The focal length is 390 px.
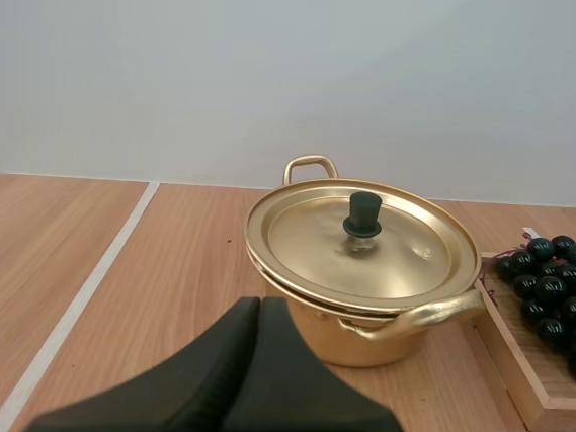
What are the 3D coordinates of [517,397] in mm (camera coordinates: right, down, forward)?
(152, 120, 252)

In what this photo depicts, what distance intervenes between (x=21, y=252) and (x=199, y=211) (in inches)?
6.67

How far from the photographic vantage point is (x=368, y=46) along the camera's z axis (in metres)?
0.409

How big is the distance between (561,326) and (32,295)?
1.306 ft

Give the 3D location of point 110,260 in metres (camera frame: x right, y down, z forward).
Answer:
(-0.162, 0.041, 0.365)

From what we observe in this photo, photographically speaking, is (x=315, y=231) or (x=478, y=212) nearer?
(x=315, y=231)

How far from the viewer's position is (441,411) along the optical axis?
0.818 ft

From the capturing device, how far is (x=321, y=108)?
1.466 feet

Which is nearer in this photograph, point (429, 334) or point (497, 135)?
point (429, 334)

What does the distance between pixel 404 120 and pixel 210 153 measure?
234 millimetres

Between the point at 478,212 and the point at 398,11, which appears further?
the point at 478,212

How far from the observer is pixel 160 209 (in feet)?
1.462

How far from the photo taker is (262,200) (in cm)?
32.3

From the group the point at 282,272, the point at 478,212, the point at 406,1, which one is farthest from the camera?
the point at 478,212

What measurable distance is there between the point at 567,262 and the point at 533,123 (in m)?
0.219

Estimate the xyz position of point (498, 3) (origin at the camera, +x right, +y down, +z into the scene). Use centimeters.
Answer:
(21.2, -21.5, 38.4)

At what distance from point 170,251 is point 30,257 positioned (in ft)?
0.397

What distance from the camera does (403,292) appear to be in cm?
23.8

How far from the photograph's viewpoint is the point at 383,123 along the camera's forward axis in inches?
17.89

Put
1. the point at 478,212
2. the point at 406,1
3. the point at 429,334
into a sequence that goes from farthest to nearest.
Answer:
1. the point at 478,212
2. the point at 406,1
3. the point at 429,334

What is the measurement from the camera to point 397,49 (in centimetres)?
41.0

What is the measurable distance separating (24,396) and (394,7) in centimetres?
44.3

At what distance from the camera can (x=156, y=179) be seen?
0.500 m
